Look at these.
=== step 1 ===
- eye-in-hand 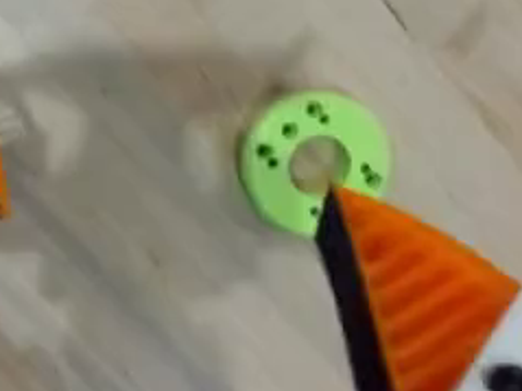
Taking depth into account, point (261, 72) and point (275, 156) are 53 mm apart.
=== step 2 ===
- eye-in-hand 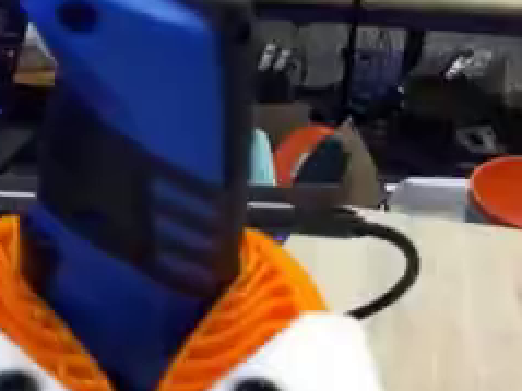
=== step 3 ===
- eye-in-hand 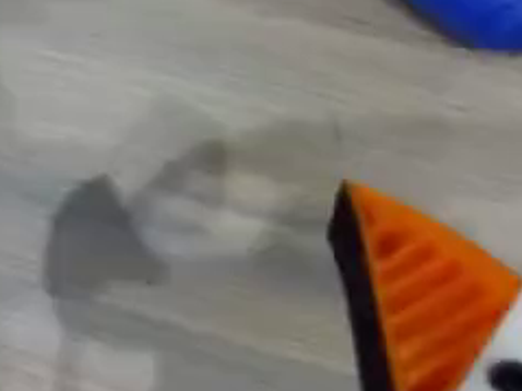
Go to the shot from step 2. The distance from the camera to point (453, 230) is 895 mm.
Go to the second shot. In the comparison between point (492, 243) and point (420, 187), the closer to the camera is point (492, 243).
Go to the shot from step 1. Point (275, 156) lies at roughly 483 mm from the camera.
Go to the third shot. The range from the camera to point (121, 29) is 351 mm.
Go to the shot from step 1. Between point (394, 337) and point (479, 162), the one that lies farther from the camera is point (479, 162).
